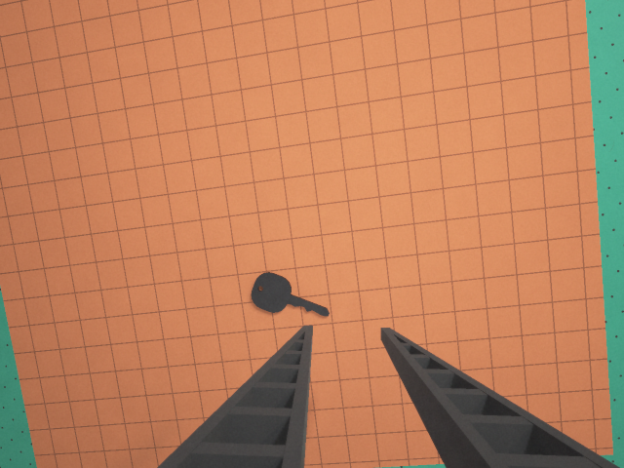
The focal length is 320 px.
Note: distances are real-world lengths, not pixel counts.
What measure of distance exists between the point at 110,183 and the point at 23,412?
20.5cm

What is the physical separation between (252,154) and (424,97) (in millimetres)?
126

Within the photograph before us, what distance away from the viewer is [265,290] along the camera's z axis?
236mm

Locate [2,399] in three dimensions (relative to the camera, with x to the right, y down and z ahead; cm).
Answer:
(-25.5, 13.6, 26.5)

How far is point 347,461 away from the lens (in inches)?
9.66

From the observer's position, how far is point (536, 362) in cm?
22.8

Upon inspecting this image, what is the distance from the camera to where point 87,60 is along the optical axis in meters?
0.235

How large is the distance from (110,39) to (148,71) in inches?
1.43

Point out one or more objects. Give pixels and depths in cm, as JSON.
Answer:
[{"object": "key", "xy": [280, 295], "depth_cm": 23.6}]

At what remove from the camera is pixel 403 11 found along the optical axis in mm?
215

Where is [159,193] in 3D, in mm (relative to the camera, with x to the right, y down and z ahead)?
(-114, -30, 239)

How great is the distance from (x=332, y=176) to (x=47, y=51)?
23.1cm

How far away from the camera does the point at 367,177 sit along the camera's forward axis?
226 mm

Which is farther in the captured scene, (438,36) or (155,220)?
(155,220)

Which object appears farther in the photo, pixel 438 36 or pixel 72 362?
pixel 72 362

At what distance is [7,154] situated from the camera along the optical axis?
24.7cm

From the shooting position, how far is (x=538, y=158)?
0.710 feet
